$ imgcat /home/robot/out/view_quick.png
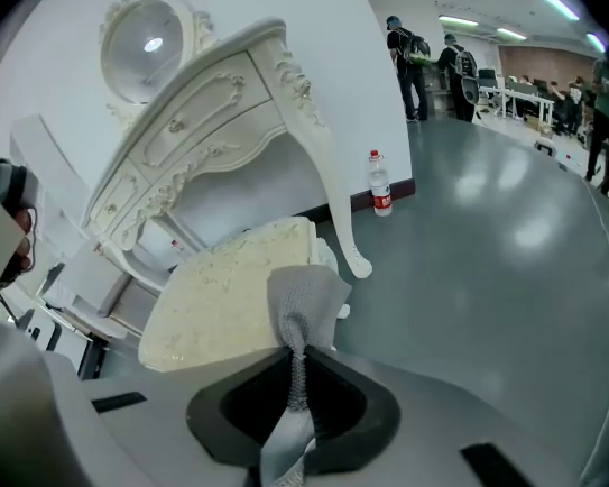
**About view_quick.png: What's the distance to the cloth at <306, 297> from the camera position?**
approximately 115 millimeters

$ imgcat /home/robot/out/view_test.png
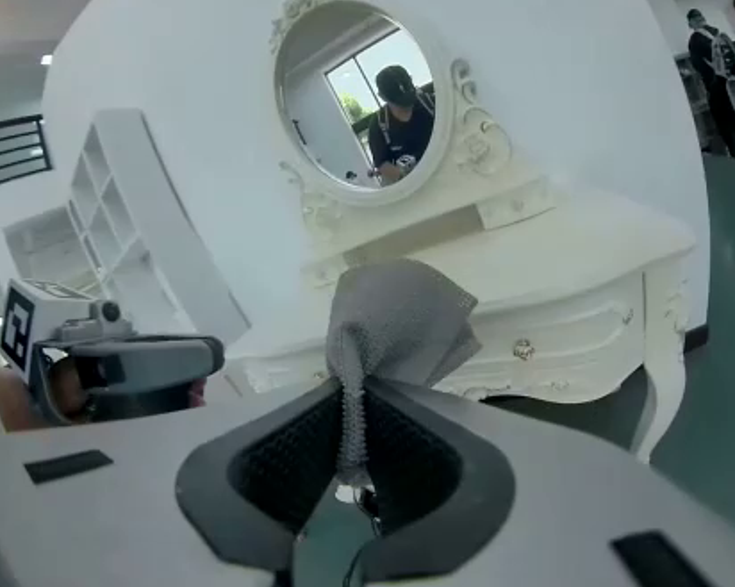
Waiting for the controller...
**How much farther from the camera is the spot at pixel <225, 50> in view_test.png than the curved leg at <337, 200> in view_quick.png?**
211 millimeters

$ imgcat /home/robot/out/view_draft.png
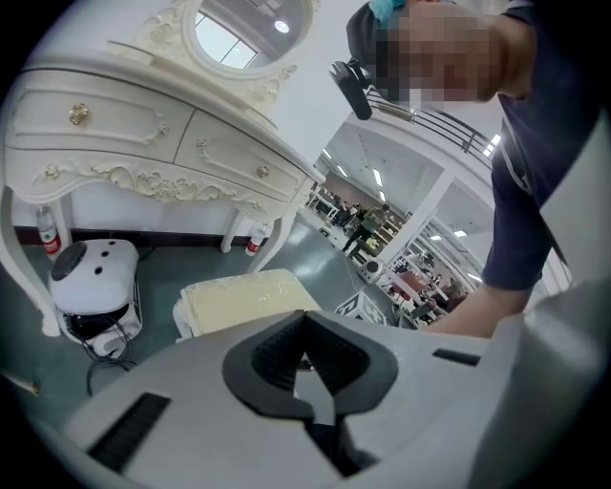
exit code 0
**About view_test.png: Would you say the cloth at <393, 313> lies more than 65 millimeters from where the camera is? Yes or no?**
yes

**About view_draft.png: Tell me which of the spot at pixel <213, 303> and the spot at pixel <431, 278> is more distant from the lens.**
the spot at pixel <431, 278>

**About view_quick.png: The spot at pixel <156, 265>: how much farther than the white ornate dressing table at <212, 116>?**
approximately 830 millimeters

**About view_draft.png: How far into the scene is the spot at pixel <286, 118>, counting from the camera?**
approximately 642 millimeters

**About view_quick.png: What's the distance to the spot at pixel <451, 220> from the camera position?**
approximately 655 millimeters

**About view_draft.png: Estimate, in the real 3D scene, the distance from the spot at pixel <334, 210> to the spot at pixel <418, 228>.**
approximately 4014 millimeters

